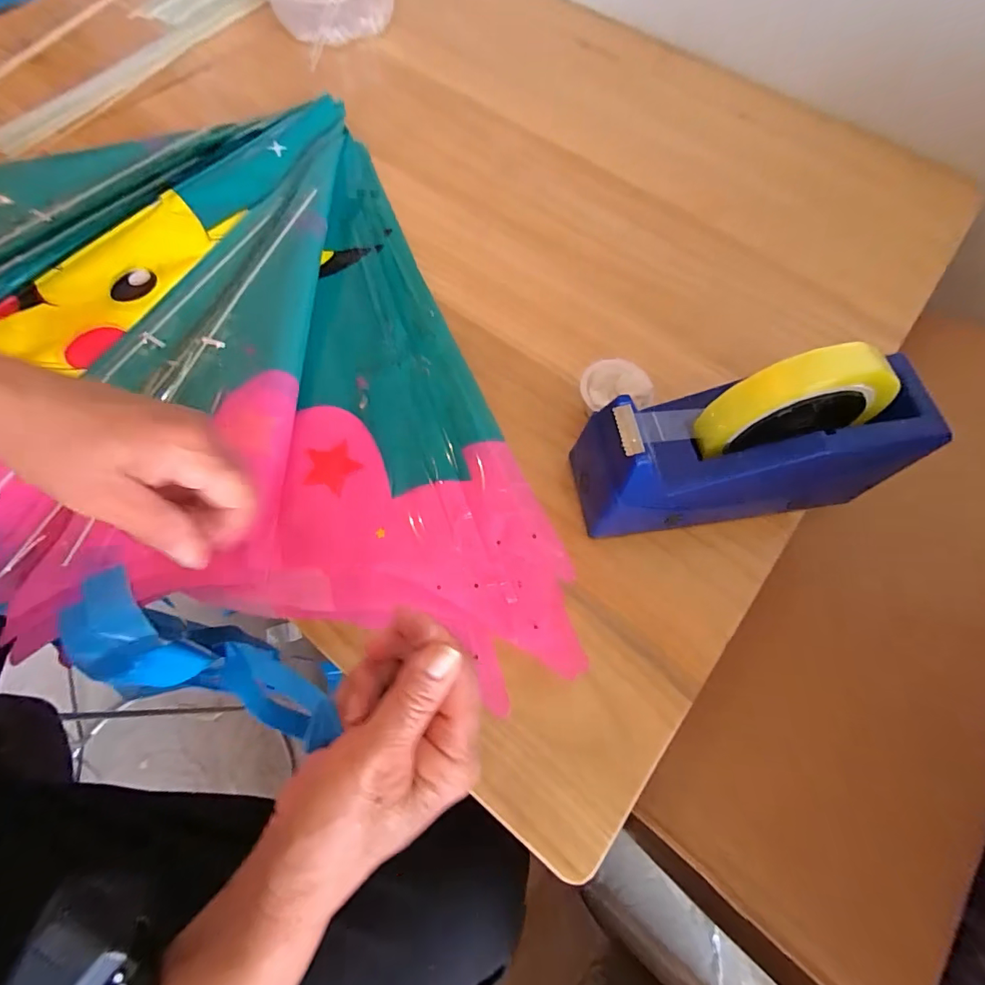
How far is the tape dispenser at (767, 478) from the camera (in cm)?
30.1
